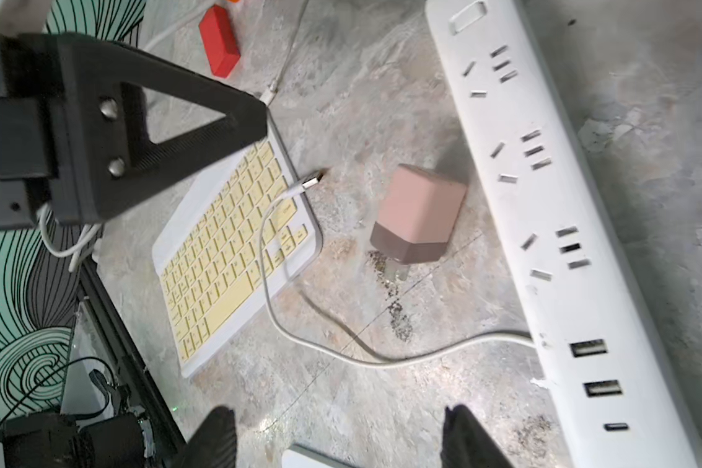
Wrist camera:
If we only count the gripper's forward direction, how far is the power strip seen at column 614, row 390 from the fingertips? About 4.8 cm, forward only.
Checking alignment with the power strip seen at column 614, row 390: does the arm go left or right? The power strip seen at column 614, row 390? right.
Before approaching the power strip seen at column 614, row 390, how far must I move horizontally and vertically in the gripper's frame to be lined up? It's 10.6 cm to the right and 4.5 cm down in the gripper's frame.
